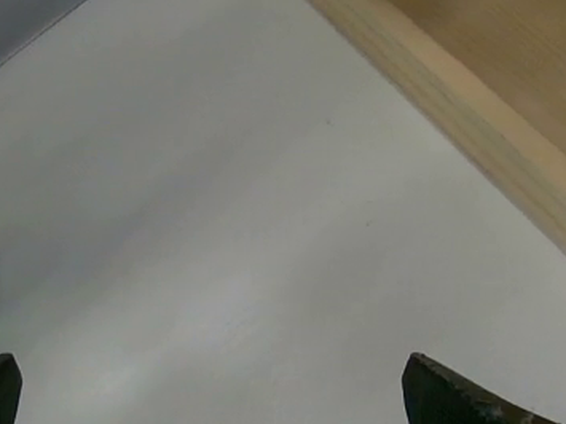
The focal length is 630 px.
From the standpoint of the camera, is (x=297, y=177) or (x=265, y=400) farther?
(x=297, y=177)

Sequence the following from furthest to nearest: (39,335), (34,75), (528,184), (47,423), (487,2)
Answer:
1. (34,75)
2. (487,2)
3. (39,335)
4. (47,423)
5. (528,184)

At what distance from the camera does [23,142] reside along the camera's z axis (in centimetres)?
51.3

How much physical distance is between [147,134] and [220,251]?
123mm

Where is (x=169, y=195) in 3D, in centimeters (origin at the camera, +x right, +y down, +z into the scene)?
(-8.2, -1.2, 45.2)

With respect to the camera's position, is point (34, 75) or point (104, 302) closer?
point (104, 302)

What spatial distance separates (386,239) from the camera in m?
0.397

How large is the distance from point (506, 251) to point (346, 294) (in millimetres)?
95

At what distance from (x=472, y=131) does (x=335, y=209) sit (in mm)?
94

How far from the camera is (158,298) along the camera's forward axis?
1.357ft

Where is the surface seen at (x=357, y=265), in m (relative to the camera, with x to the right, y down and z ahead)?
(0.046, 0.034, 0.393)

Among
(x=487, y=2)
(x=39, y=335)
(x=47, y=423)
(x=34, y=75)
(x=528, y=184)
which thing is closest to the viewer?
(x=528, y=184)

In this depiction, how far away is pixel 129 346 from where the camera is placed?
1.317 ft

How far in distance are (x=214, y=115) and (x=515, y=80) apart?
0.207 metres

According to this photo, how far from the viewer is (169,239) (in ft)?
1.423

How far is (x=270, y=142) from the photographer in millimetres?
452

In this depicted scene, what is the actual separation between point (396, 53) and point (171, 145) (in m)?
0.172

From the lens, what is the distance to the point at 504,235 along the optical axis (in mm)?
382

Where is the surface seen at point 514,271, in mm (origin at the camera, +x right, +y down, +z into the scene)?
(132, 35, 370)

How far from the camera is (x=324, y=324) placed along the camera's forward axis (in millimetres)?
379

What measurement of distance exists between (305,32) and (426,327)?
0.248 meters

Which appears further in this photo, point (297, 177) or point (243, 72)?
point (243, 72)

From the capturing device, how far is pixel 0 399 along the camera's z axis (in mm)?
128
